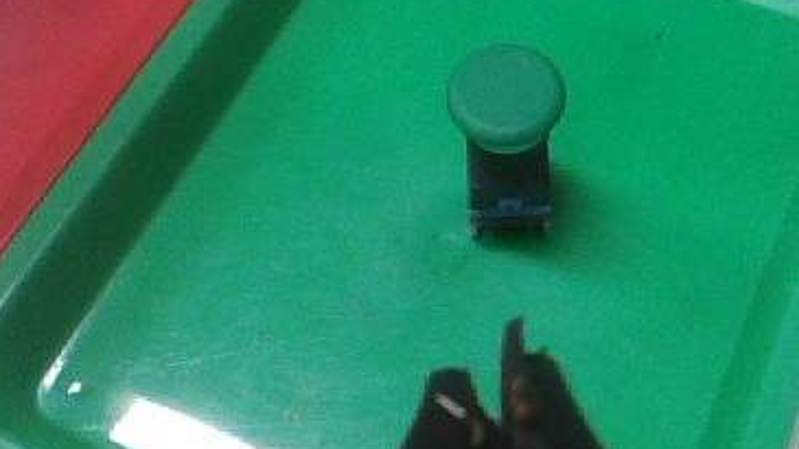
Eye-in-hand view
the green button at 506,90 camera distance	337 mm
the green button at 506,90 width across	36 mm
